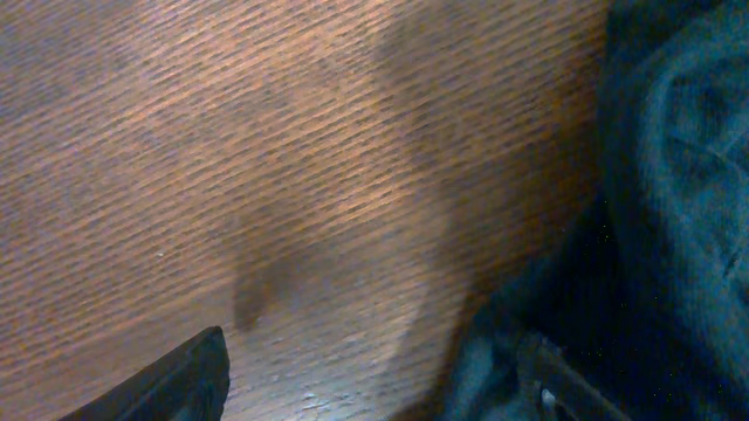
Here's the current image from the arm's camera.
Question: What distance is the dark cloth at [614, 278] from the robot's fingertips? (Unit: centimetres)
Answer: 6.2 centimeters

